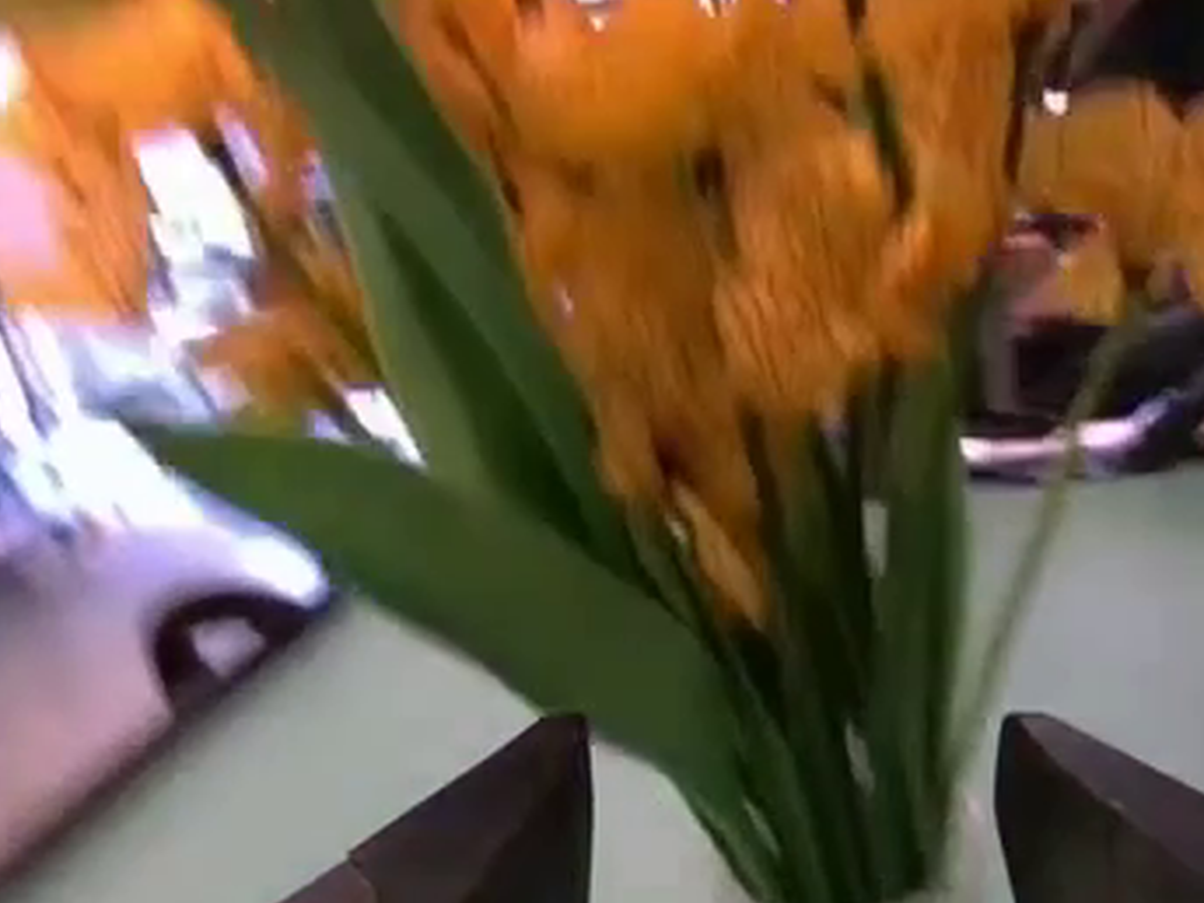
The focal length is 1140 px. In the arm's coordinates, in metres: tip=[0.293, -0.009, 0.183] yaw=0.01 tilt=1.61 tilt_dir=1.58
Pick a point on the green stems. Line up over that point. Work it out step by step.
Green stems: at (855, 687)
Spot straight below the gripper: below the image
Error right in the image ≈ 0.009 m
Error up in the image ≈ 0.032 m
Image right, in the arm's axes = (cos(yaw), sin(yaw)) = (cos(0.01), sin(0.01)) = (1.000, 0.010)
Image up, in the arm's axes = (-sin(yaw), cos(yaw)) = (-0.010, 1.000)
Move = error right × image right + error up × image up = 0.009 × (1.000, 0.010) + 0.032 × (-0.010, 1.000) = (0.009, 0.032) m
Target = tip + move = (0.293, -0.009) + (0.009, 0.032) = (0.302, 0.023) m
Distance to move = √(0.009² + 0.032²) = 0.033 m
Lined up to begin with (within 0.02 m)? 0.033 ≥ 0.02, so no
